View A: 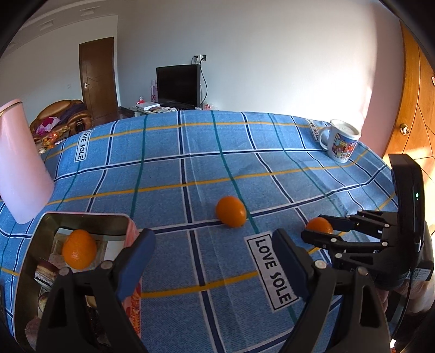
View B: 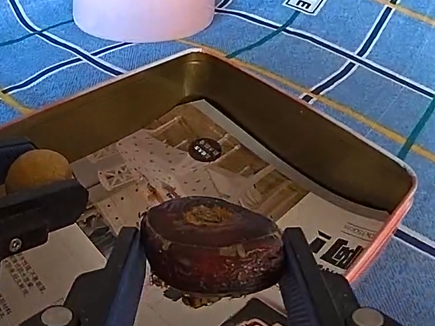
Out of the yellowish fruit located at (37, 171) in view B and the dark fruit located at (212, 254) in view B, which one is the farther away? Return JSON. {"answer": "yellowish fruit"}
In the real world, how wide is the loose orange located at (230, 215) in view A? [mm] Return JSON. {"answer_mm": 42}
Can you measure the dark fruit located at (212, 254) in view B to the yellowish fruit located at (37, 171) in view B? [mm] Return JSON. {"answer_mm": 81}
